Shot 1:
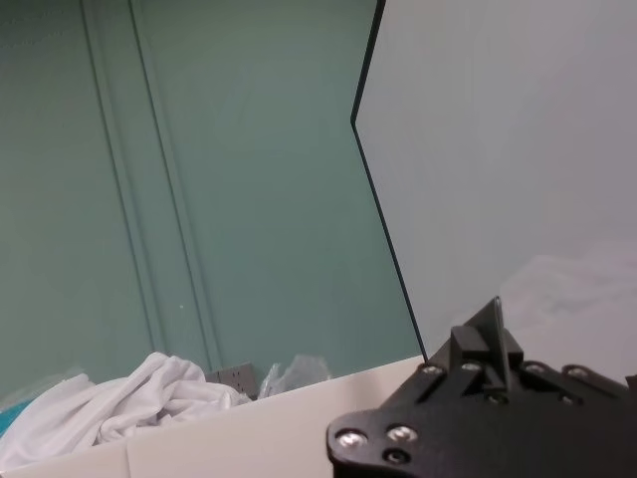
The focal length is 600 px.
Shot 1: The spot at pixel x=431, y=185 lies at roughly 0.67 metres from the camera.
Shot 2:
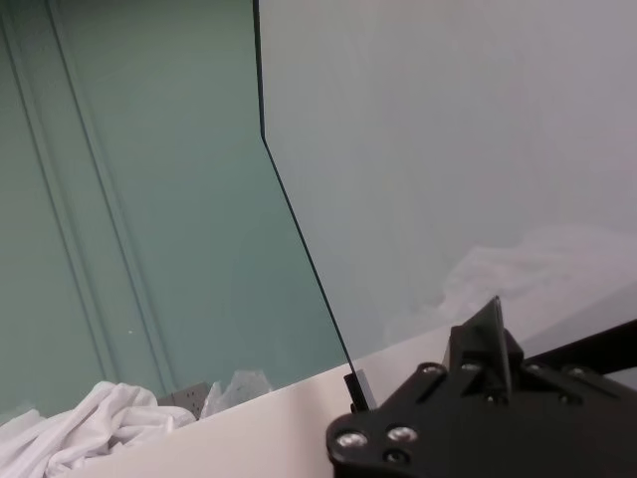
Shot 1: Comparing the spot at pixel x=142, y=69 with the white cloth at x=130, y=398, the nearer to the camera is the white cloth at x=130, y=398.
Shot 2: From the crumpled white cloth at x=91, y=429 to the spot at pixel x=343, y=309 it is 0.75 metres.
